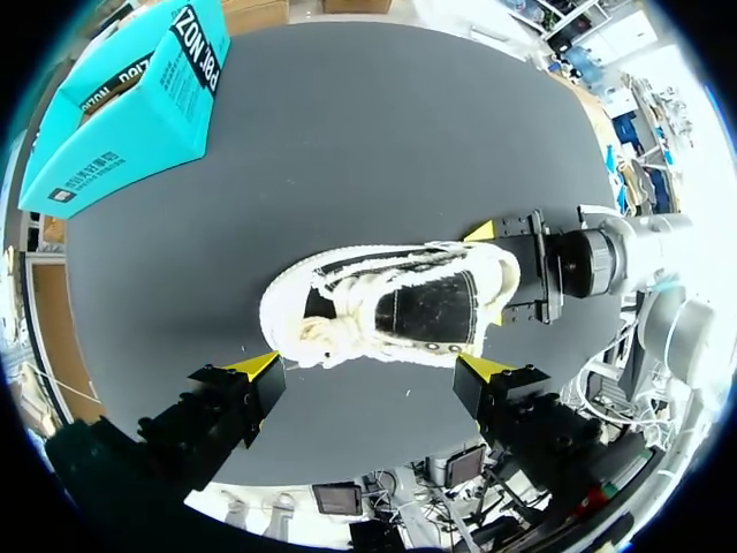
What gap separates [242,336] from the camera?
0.740 ft

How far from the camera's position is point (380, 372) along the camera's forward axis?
25.4 cm

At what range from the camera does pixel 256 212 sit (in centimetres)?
22.6

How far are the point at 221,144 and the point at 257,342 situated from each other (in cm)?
22.7

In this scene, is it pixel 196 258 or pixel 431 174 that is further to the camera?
pixel 431 174

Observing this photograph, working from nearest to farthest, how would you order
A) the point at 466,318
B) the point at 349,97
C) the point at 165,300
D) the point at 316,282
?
the point at 466,318 < the point at 316,282 < the point at 165,300 < the point at 349,97

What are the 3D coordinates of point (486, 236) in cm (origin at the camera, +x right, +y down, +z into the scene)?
(12.7, -3.8, 24.5)

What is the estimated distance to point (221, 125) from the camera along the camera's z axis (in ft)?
0.695

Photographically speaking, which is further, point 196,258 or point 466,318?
point 196,258

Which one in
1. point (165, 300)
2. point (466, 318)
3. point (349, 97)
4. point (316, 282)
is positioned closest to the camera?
point (466, 318)

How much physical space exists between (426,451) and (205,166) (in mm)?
465

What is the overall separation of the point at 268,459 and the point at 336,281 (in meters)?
0.272

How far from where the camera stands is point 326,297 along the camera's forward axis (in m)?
0.178

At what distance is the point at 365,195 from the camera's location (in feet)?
0.807

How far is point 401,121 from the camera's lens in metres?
0.252

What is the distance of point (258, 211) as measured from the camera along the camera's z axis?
226 millimetres

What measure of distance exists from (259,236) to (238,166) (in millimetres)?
85

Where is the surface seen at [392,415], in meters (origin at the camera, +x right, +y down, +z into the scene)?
(0.026, 0.176, 0.258)

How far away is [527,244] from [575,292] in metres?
0.124

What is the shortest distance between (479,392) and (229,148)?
0.306 m

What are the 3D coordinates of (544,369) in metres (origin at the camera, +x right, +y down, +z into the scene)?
(0.290, 0.165, 0.307)

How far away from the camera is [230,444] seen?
0.169ft

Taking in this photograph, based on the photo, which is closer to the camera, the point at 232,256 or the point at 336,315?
the point at 336,315
